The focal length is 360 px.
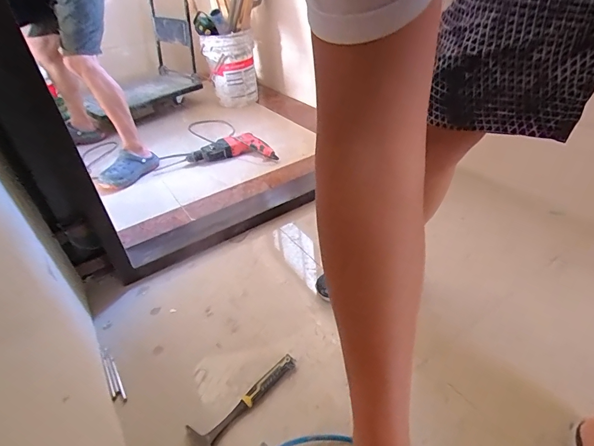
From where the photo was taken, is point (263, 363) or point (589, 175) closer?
point (263, 363)

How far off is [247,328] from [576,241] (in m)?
0.953

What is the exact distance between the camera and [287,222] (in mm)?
1267

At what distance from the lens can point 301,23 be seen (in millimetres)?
1809

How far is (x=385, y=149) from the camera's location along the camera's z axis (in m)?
0.281

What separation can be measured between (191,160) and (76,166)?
653mm

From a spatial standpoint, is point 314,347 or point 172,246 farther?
point 172,246

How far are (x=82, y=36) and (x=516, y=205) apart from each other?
4.964 ft

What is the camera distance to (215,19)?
174.0 centimetres

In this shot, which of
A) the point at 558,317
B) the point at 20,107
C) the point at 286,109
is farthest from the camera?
the point at 286,109

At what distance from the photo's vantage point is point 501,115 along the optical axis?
52.0cm

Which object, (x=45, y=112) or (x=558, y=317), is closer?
(x=45, y=112)

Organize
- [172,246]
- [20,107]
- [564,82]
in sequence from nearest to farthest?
1. [564,82]
2. [20,107]
3. [172,246]

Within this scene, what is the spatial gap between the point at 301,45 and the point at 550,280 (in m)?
1.498

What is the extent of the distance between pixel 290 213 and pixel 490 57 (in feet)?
2.850

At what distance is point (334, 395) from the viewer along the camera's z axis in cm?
77.4

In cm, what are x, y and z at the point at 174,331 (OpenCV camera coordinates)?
(-32.2, 28.4, 95.4)

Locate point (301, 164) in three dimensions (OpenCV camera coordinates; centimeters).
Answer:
(1.7, -23.9, 149.3)

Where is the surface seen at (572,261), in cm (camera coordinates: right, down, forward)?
(77.4, 10.7, 102.1)

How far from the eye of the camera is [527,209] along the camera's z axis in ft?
3.510

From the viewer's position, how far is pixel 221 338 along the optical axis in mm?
922

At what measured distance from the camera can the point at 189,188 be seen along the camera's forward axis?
1485 millimetres

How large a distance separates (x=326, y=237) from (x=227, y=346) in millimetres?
681
